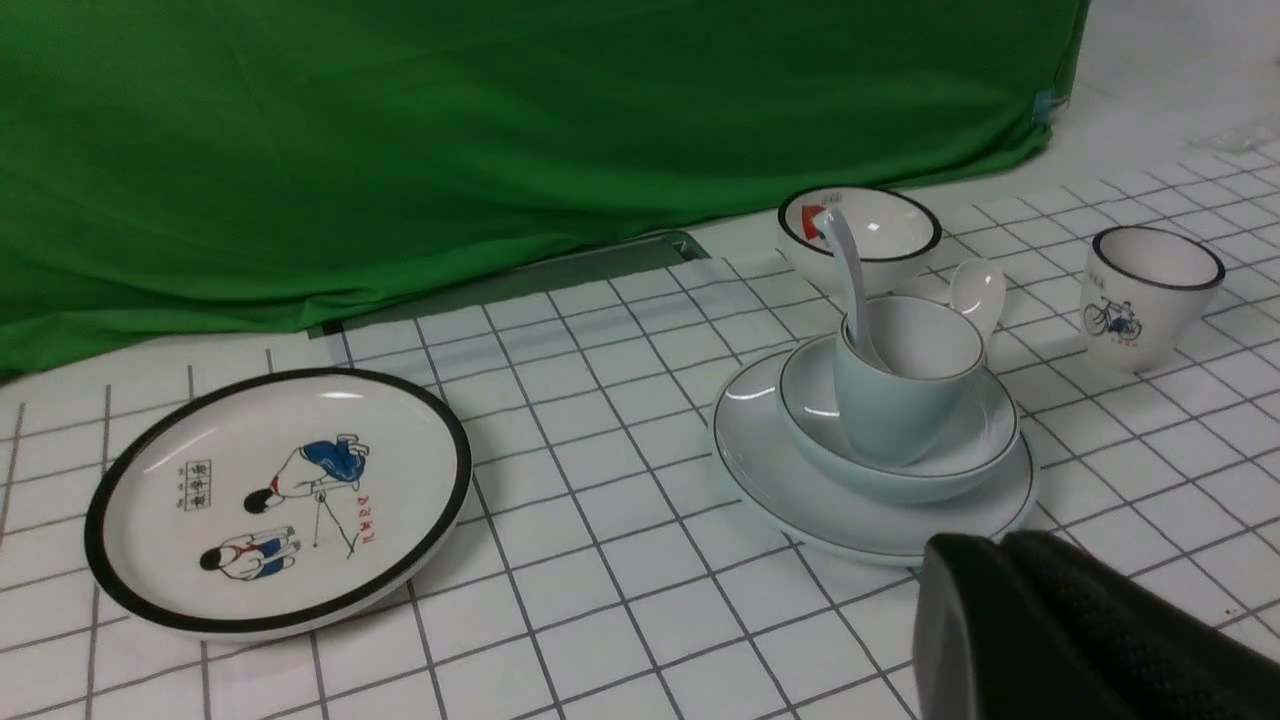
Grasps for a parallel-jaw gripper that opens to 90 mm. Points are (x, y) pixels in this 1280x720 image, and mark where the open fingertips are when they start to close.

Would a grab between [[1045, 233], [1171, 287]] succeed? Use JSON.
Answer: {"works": false, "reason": "finger_hits_object"}

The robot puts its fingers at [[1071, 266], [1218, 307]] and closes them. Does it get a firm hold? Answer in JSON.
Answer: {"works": true}

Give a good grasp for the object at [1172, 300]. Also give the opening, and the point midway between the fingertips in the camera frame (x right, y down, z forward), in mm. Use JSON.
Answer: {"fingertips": [[1067, 272], [1216, 319]], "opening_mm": 90, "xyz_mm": [319, -49, 582]}

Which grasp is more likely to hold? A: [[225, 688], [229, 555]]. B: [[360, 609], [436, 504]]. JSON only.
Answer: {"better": "A", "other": "too_narrow"}

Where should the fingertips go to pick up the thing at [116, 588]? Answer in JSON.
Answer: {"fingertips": [[350, 528], [437, 589]]}

